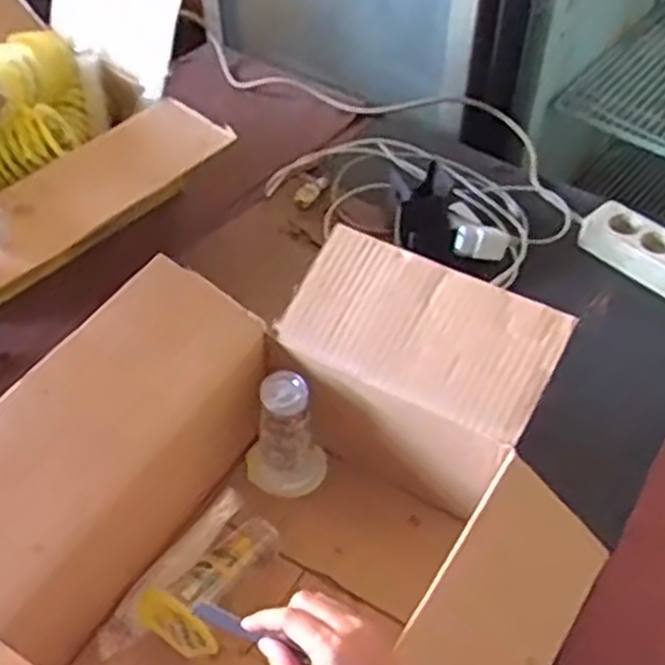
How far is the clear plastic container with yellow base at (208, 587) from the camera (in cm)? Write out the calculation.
Opposite edges: (146, 630), (277, 532)
True span: about 13.7 cm
Apparent span = sqrt((277 - 146)^2 + (630 - 532)^2) = 164 px
Focal length: about 770 px
Distance from the camera = focal length * true span / apparent span = 770 * 13.7 / 164 = 64.3 cm
